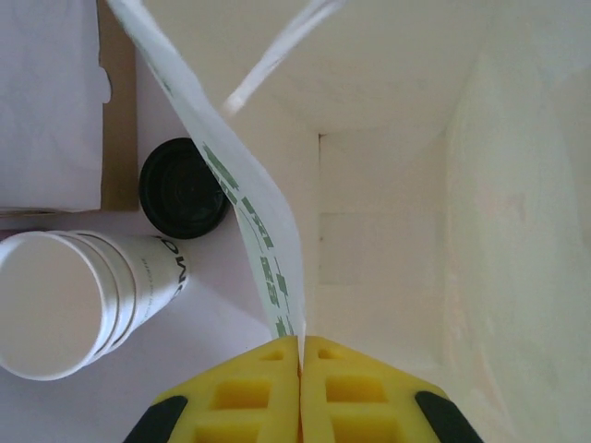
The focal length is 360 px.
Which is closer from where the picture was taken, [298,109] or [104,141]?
[298,109]

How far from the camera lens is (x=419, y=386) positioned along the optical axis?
0.217ft

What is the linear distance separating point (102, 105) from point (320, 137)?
0.185m

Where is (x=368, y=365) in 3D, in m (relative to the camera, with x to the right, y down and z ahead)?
(0.015, 0.030, 0.074)

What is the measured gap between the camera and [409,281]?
1.040 feet

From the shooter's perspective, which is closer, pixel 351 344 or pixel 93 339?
pixel 93 339

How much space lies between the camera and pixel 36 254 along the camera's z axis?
0.214 m

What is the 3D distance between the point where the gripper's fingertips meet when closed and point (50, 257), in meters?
0.190

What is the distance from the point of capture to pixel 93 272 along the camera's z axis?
20.6cm

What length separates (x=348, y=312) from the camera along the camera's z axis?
12.75 inches

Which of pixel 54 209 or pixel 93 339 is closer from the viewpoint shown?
pixel 93 339

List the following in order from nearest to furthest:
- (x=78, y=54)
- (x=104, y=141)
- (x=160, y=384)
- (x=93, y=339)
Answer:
(x=93, y=339)
(x=104, y=141)
(x=78, y=54)
(x=160, y=384)

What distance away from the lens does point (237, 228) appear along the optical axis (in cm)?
34.0

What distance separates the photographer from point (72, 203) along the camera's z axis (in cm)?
33.1

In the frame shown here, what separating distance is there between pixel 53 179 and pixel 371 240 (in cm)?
29.6

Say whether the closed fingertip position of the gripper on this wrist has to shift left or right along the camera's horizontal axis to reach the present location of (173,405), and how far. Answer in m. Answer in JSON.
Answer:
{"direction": "left", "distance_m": 0.022}

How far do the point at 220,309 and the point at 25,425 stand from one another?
24.9 cm

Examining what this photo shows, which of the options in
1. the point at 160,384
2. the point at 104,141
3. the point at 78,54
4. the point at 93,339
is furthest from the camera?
the point at 160,384

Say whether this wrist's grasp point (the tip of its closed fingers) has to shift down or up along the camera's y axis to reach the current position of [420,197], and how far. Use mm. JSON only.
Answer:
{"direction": "up", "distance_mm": 56}

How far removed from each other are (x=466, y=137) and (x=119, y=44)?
30.7 centimetres

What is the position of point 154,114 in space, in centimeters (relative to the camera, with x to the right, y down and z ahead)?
(-13.6, -10.2, 34.8)

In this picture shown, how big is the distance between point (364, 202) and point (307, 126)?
0.082 meters

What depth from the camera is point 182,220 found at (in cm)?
33.5

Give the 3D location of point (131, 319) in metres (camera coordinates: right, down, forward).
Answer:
(-0.109, 0.066, 0.240)

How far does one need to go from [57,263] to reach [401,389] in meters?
0.218

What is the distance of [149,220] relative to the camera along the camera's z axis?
0.349m

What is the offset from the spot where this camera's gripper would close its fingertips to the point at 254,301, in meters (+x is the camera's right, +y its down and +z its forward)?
(-0.041, 0.041, 0.248)
